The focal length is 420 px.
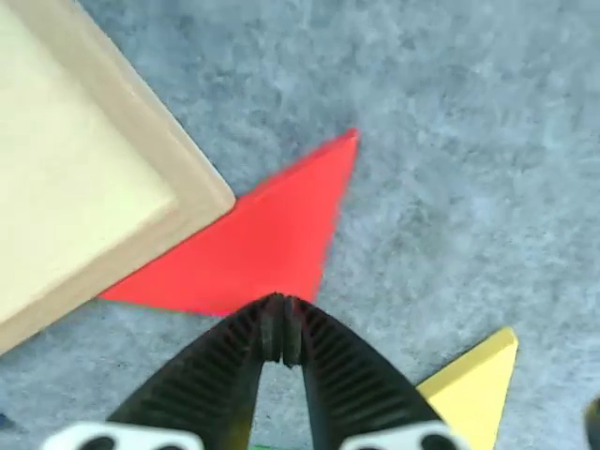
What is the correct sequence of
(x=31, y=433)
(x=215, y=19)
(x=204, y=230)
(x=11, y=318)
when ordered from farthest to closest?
1. (x=31, y=433)
2. (x=11, y=318)
3. (x=204, y=230)
4. (x=215, y=19)

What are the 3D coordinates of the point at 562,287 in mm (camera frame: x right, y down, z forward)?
(84, 21, 142)

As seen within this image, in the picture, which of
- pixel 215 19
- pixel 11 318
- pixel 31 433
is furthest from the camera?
pixel 31 433

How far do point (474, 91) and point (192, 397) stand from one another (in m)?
0.099

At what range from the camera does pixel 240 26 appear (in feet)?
0.334

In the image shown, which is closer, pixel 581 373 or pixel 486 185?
pixel 486 185

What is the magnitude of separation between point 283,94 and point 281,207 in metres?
0.031

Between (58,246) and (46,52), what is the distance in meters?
0.060

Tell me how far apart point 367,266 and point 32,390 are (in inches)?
5.69

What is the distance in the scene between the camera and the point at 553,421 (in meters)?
0.176

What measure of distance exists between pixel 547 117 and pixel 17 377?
20.7 cm

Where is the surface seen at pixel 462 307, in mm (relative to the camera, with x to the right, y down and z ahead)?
(52, 28, 147)

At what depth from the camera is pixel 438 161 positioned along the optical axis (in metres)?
0.120

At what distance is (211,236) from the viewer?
12.4cm

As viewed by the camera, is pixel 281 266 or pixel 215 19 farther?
pixel 281 266

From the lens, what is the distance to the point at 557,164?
0.121 m

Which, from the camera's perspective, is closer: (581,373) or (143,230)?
(143,230)

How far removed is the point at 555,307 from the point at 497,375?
0.031 metres

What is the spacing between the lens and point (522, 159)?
0.120 metres

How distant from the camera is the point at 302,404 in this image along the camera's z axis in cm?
17.2

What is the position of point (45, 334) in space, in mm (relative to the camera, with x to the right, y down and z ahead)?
(-97, 40, 155)

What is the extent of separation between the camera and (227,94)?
110mm

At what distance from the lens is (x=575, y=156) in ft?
0.391
